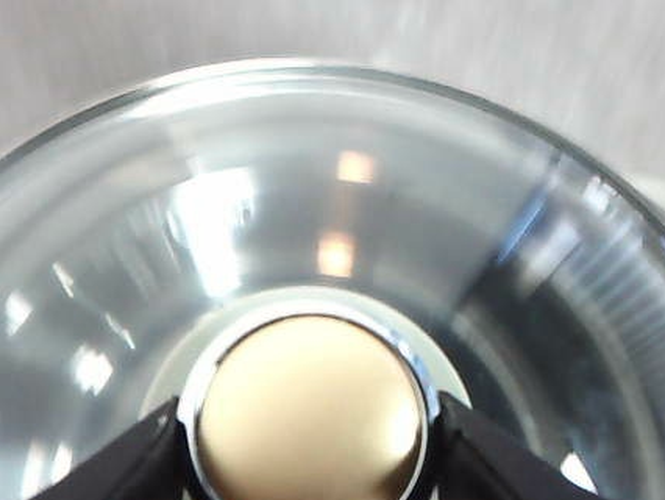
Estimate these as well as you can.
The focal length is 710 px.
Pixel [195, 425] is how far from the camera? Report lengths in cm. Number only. 10.9
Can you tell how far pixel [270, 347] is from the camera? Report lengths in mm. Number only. 112
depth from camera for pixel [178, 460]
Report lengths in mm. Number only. 112
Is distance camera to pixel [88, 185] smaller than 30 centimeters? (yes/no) Yes
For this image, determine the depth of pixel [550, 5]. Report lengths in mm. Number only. 417
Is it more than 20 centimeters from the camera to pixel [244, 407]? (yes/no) No
